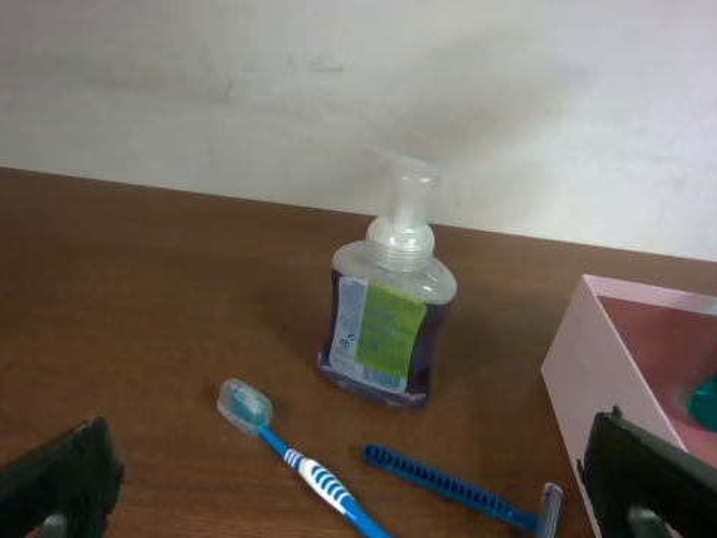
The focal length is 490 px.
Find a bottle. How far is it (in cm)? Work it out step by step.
Position in the image: (395, 286)
Opposite edges: (333, 264), (453, 295)
Size in the image = sqrt((453 - 333)^2 + (295 - 264)^2) = 124 px
True size: about 7.6 cm
Distance = focal length * true size / size in the image = 490 * 7.6 / 124 = 30.0 cm
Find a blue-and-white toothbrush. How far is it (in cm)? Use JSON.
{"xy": [245, 410], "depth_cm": 29.9}
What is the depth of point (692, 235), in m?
0.639
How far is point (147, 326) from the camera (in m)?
0.381
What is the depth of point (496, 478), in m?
0.299
